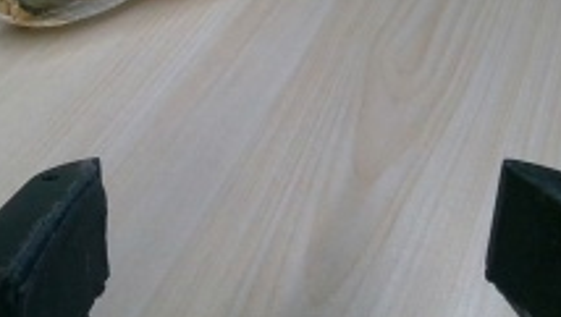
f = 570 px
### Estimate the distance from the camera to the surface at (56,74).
around 18.3cm

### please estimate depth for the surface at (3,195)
around 15.5cm

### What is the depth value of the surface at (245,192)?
around 16.8cm

